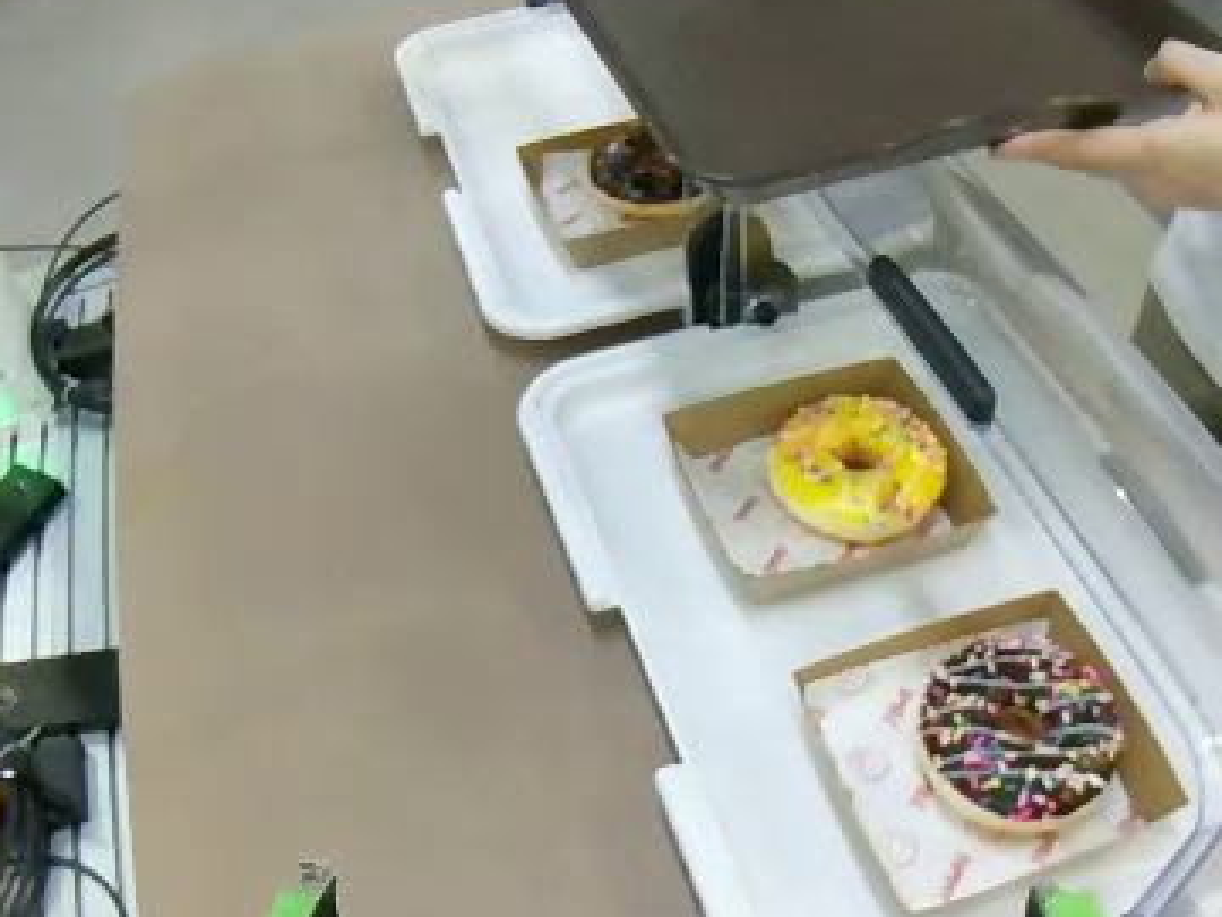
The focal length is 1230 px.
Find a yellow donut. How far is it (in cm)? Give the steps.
Pixel: (853, 463)
Edges: (772, 468), (945, 468)
Size in pixels = 945 − 772 = 173 px
Physical size ≈ 9.2 cm
Depth = focal length × physical size ÷ size in pixels = 1230 × 9.2 ÷ 173 = 65.4 cm
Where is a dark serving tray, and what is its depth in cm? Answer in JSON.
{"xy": [1006, 22], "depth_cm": 56.2}
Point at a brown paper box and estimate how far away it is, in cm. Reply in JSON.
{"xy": [755, 412], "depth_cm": 68.5}
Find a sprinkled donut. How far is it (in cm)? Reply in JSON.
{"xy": [1020, 721], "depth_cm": 52.6}
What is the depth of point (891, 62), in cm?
54.8
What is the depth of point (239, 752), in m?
0.598
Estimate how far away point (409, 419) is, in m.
0.735
